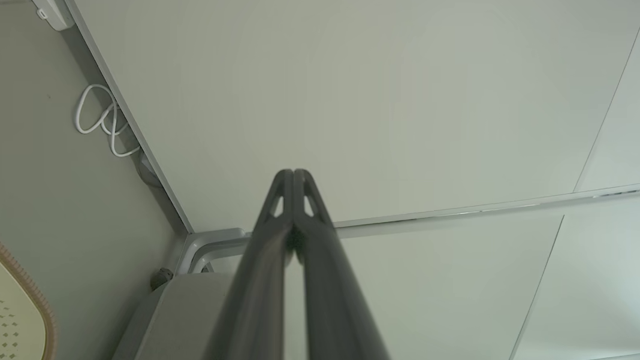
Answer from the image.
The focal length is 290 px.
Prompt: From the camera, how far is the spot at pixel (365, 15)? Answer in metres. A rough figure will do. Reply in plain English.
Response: Seen from the camera, the spot at pixel (365, 15) lies at a depth of 0.57 m.

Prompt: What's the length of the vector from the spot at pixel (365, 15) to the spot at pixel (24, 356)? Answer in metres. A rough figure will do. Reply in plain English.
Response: Measured in 3D, the distance from the spot at pixel (365, 15) to the spot at pixel (24, 356) is 0.77 m.

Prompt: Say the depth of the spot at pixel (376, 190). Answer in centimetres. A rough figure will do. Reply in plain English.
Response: The spot at pixel (376, 190) sits 83 cm from the camera.

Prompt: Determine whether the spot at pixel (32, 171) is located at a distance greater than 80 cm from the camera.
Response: No

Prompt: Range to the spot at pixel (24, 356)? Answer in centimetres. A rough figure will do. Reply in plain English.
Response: From the lens, the spot at pixel (24, 356) is about 35 cm away.

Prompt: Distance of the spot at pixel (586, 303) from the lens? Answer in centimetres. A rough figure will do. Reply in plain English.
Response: The distance between the lens and the spot at pixel (586, 303) is 115 cm.

